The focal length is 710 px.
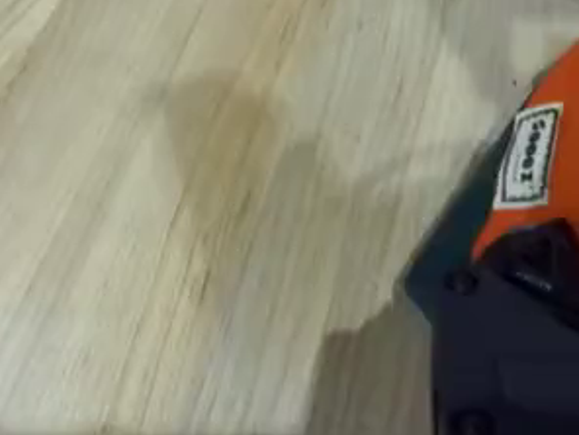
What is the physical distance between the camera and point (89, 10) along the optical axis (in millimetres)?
268

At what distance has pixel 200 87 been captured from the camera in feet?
0.862

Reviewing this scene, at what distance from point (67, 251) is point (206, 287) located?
4.3 centimetres

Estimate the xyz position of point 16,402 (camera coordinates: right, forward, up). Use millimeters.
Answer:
(-75, 220, -52)

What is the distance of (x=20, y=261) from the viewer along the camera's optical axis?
0.234 metres

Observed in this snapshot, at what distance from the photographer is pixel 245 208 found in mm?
248

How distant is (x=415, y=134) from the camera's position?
26.7 cm

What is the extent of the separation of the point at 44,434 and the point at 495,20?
22.5 centimetres

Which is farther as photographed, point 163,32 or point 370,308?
point 163,32

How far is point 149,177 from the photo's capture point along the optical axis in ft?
0.814

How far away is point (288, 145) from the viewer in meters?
0.259

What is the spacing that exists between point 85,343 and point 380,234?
0.099m

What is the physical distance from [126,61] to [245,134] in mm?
49

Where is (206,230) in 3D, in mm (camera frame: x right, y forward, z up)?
(-26, 244, -4)

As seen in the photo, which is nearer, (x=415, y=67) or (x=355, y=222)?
(x=355, y=222)

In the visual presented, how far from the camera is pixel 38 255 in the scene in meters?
0.235

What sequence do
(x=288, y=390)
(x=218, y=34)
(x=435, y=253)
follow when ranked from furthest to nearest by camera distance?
(x=218, y=34) → (x=435, y=253) → (x=288, y=390)

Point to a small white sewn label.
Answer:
(531,153)
